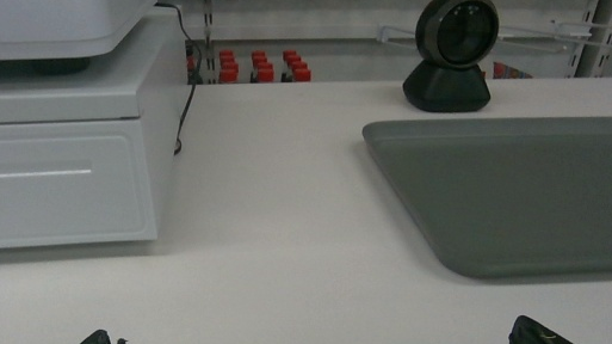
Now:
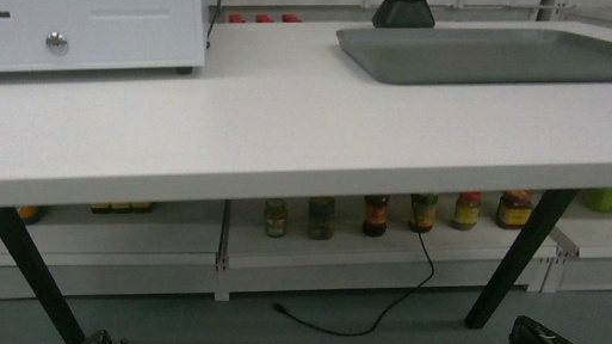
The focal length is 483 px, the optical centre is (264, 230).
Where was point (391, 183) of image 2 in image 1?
out of view
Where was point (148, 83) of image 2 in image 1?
[64, 270]
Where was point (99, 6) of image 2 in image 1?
out of view
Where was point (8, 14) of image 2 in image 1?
out of view
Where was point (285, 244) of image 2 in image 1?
hidden
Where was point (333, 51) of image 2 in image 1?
[358, 160]
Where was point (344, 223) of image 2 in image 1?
hidden
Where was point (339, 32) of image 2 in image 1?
[366, 128]
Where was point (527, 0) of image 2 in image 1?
[574, 32]
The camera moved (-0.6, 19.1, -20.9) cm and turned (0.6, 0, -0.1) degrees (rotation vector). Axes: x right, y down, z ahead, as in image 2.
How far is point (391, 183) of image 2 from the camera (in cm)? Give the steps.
Same point in image 1: out of view, so can't triangulate
Depth by eye: about 34.5 cm
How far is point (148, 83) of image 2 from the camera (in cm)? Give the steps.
Same point in image 1: (64, 270)
Lens distortion: small
With the camera's turn undone = (64, 270) rotated by (-0.6, 0, 0.1) degrees = (64, 275)
Shift in y = 275 - 83 = 192 px
Pixels from centre = 275 - 230 = 45 px
Depth = (focal length * move down - pixels from centre * move ahead) / shift = (483 * 19.1 - 45 * (-20.9)) / 192 = (9225.3 - (-940.5)) / 192 = 10165.8 / 192 = 52.9 cm
